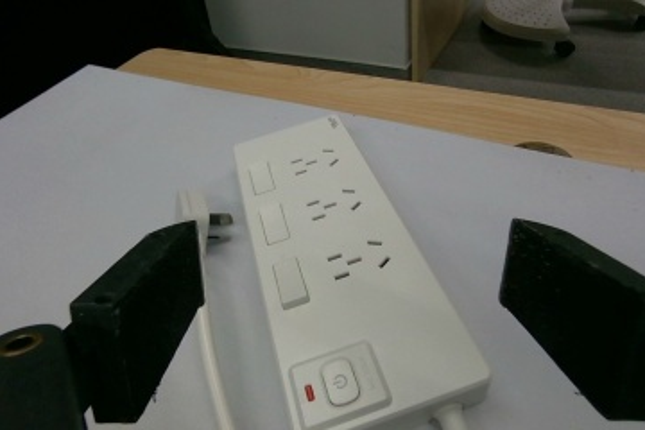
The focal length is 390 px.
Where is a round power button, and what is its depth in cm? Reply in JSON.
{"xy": [341, 384], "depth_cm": 16.4}
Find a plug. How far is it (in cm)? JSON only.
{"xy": [206, 217], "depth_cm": 24.0}
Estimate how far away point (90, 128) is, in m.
0.405
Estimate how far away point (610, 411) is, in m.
0.070
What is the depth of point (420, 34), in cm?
136.2
